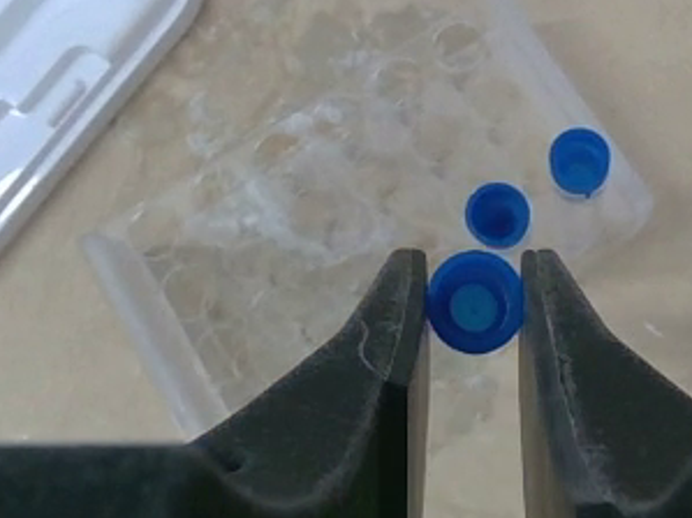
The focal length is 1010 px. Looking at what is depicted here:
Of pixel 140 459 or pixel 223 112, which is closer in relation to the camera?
pixel 140 459

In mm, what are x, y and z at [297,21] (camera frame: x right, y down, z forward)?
(-14, -74, 314)

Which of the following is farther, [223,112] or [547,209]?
[223,112]

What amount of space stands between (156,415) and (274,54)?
0.112 m

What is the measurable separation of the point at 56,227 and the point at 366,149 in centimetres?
9.5

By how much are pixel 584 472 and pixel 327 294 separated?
0.745 ft

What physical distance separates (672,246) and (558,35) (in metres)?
0.073

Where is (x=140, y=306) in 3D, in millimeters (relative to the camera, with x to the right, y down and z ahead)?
(-58, 13, 302)

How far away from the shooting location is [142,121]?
31.7 centimetres

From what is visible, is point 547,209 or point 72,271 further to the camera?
point 72,271

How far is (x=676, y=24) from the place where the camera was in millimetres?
293

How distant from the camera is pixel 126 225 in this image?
1.008 ft

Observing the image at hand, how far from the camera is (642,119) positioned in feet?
0.950

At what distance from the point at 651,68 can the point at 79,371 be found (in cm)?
19.0

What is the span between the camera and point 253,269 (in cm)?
30.1

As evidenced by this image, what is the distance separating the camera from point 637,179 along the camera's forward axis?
11.30 inches

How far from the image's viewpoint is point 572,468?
0.239ft

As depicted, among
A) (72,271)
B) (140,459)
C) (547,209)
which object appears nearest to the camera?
(140,459)

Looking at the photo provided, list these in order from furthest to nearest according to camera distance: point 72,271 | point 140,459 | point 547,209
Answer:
point 72,271 → point 547,209 → point 140,459

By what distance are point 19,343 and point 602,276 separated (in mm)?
170

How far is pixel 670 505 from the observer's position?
0.137 ft

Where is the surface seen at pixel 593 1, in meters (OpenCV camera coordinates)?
(0.077, -0.080, 0.299)

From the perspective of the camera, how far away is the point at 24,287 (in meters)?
0.313
